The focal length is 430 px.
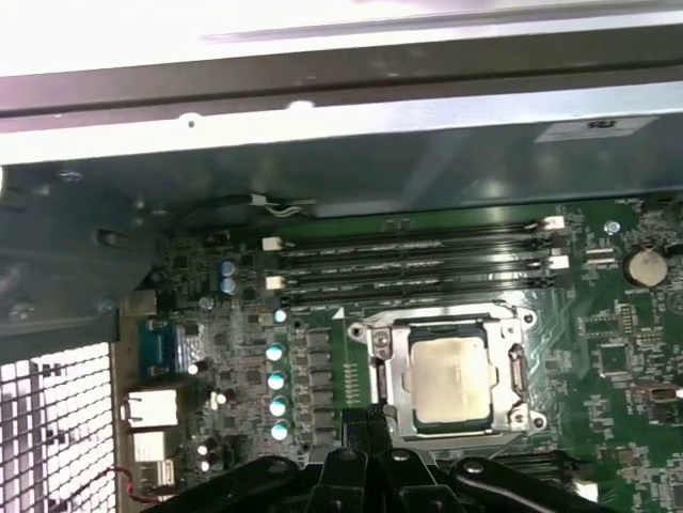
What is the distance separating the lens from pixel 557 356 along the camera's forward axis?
0.753 ft

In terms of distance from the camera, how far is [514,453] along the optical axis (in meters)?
0.23

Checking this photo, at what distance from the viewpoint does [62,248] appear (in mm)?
129

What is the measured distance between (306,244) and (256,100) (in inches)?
5.82

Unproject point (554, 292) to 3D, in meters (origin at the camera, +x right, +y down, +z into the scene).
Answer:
(0.119, 0.017, 0.232)

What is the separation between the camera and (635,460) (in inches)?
8.88

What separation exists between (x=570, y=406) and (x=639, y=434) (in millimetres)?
40

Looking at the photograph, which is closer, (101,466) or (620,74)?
(620,74)

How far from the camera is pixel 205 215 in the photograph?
0.670ft

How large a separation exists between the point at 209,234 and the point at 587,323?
0.703 feet

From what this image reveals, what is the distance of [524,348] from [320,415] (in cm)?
11.4

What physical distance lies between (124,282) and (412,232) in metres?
0.14

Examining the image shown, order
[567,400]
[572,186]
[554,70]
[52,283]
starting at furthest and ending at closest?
[567,400]
[572,186]
[52,283]
[554,70]

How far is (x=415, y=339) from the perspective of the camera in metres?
0.23

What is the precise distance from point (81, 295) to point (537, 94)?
155 millimetres

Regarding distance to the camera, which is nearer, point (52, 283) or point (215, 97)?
point (215, 97)

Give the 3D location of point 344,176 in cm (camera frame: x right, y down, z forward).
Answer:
(0.2, -3.3, 16.8)

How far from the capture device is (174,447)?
213 mm

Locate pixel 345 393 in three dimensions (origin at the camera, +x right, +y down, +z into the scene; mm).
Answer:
(3, 72, 229)

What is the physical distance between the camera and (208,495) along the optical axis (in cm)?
9.1

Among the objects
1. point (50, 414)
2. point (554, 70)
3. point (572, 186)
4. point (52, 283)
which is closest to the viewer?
point (554, 70)

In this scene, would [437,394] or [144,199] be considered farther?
[437,394]

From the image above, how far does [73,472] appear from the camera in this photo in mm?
165
